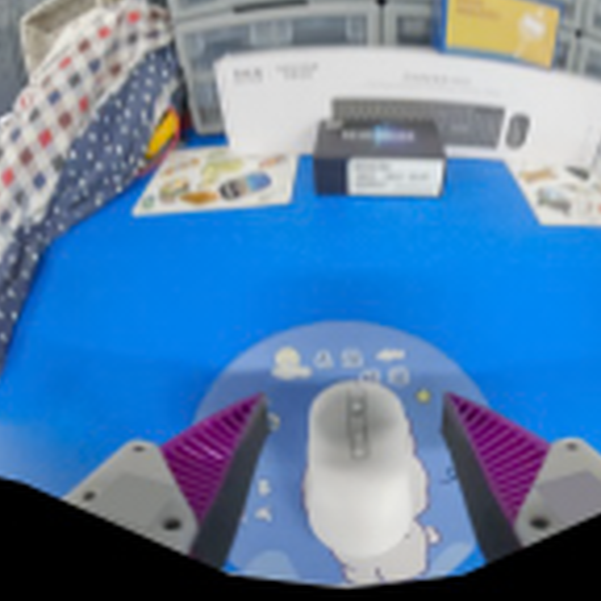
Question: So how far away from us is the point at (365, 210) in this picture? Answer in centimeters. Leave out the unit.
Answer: 37.5

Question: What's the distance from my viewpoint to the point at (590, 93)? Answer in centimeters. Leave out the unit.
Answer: 29.5

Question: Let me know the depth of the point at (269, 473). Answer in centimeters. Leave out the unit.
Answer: 22.3

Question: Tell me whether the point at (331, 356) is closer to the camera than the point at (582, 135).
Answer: Yes

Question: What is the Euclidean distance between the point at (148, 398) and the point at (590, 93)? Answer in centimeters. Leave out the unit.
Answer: 59.5

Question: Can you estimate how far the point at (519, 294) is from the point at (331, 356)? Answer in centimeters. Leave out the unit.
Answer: 17.7

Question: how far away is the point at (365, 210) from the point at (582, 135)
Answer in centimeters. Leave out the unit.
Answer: 33.6

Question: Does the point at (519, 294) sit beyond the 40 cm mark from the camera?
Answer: No

